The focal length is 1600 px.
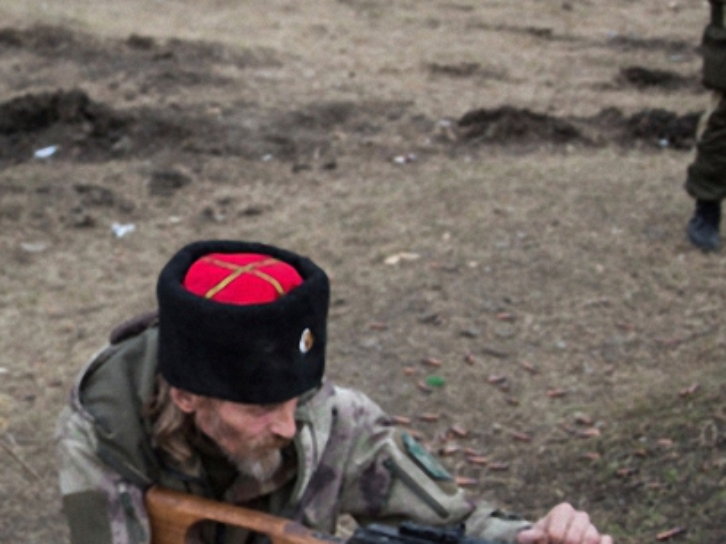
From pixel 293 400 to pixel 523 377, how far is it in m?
3.10

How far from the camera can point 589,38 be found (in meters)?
10.9

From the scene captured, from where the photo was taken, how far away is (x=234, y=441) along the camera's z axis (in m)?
3.17

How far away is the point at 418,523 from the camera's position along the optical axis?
324 cm

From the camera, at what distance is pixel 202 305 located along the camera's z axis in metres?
2.96

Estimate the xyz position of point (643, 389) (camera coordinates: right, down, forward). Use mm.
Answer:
(990, 423, 5922)

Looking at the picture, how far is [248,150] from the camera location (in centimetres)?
874

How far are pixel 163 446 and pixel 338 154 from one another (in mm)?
5465

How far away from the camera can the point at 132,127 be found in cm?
901

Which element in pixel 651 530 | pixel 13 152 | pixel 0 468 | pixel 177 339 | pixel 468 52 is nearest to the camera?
pixel 177 339

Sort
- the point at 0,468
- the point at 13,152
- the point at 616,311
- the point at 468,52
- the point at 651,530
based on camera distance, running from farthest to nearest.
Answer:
the point at 468,52
the point at 13,152
the point at 616,311
the point at 0,468
the point at 651,530

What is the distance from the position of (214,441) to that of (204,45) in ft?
24.2

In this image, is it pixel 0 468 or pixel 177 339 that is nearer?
pixel 177 339

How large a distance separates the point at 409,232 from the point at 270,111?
6.92 ft

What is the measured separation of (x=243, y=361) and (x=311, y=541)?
18.0 inches

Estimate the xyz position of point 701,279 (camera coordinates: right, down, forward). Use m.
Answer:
(1.41, 0.03, 6.98)

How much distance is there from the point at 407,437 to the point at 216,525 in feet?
1.54

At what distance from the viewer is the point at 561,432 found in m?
5.64

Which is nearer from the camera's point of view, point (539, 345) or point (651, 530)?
point (651, 530)

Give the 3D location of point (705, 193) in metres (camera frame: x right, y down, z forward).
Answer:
(1.47, -0.34, 7.22)

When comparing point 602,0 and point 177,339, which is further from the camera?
point 602,0

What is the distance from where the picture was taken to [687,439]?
17.3 feet

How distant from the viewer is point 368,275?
276 inches
